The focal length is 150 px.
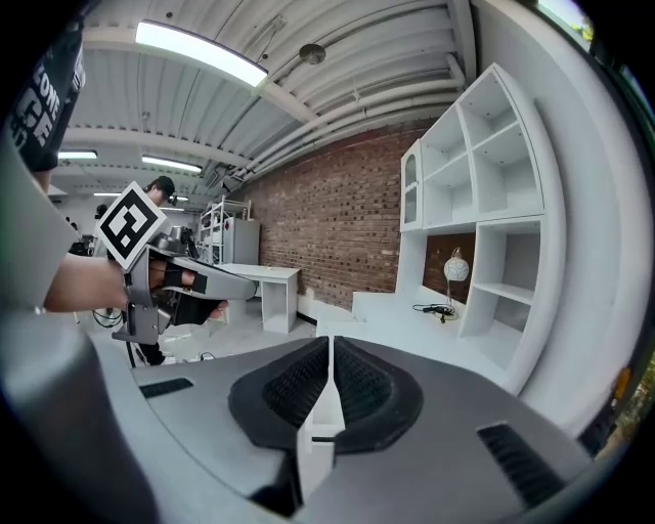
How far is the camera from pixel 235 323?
6.048 ft

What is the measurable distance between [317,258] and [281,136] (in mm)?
2182

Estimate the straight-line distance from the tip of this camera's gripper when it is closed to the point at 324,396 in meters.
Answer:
0.497

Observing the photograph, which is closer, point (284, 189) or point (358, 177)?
point (358, 177)

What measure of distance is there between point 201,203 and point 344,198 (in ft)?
22.570

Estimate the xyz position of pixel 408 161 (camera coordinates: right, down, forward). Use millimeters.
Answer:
(609, -779, 1001)

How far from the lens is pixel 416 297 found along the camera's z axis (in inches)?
45.02

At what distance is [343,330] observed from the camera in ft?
2.644

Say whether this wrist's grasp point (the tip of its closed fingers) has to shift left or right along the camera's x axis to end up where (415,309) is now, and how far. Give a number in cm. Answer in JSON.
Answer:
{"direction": "right", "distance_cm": 54.4}

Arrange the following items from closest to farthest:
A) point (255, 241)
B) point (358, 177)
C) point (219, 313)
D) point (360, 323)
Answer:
point (219, 313) → point (360, 323) → point (358, 177) → point (255, 241)

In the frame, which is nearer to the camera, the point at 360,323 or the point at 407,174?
the point at 360,323

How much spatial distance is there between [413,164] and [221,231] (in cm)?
329.8

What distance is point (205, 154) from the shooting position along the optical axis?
6.961ft

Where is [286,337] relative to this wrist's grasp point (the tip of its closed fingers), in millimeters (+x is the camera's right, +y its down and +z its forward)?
(-527, 865, 1633)

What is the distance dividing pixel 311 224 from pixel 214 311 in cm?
201.8

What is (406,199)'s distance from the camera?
1070 mm

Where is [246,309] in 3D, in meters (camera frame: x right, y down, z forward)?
(-1.376, 0.785, 2.306)

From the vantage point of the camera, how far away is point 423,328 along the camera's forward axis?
25.88 inches

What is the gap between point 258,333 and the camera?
173.6cm

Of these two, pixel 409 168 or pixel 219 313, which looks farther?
pixel 409 168

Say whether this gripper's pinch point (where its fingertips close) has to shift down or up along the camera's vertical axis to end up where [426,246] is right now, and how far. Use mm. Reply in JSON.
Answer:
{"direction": "up", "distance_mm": 186}

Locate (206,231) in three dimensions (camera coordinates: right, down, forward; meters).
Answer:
(-3.909, -0.949, 4.096)

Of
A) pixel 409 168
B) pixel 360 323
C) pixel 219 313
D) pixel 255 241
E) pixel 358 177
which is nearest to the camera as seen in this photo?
pixel 219 313

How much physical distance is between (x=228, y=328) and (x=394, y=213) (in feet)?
7.869

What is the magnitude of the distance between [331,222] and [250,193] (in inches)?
100.14

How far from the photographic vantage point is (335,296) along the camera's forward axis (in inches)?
75.24

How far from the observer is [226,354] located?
124.5 centimetres
